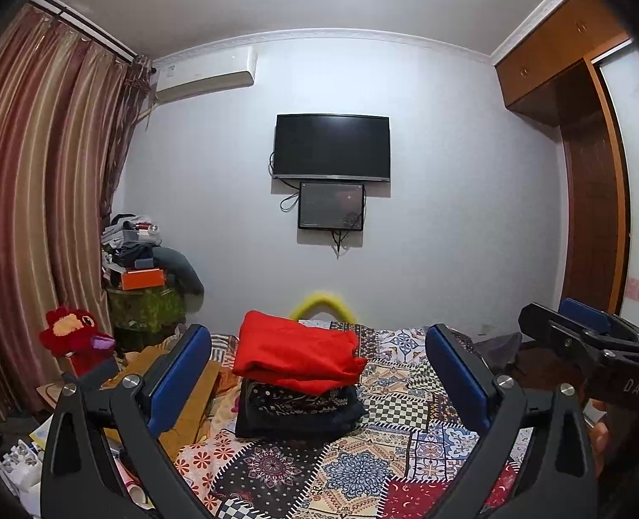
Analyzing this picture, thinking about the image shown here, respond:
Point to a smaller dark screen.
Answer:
(331, 206)

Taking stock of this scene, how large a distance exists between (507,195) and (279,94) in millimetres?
1847

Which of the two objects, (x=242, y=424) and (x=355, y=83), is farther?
(x=355, y=83)

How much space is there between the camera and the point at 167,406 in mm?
71

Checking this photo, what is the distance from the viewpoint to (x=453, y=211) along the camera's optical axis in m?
1.58

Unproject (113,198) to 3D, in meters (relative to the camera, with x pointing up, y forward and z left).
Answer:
(0.490, 1.564, 1.683)

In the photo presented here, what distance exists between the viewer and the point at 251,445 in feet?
1.34

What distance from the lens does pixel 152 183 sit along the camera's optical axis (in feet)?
5.42

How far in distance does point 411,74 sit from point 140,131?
88.16 inches

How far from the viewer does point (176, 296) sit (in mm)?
1604

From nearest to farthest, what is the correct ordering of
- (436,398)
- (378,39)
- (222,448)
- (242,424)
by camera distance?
(222,448), (242,424), (436,398), (378,39)

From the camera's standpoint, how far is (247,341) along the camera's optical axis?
0.45 m

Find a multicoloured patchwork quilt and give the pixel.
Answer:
(359, 478)

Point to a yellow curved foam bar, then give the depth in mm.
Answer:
(321, 300), 1687 mm

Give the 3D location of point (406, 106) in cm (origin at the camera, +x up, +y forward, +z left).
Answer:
(106.1, 149.4, -60.7)

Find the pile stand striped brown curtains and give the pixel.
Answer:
(37, 218)

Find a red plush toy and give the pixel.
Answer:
[76, 340]

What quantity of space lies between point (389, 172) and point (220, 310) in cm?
149.9

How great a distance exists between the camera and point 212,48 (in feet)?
4.80

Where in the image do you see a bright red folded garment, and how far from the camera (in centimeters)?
(297, 352), 43.7 centimeters

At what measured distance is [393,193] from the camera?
1.59 meters

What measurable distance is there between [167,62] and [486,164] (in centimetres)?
281.1
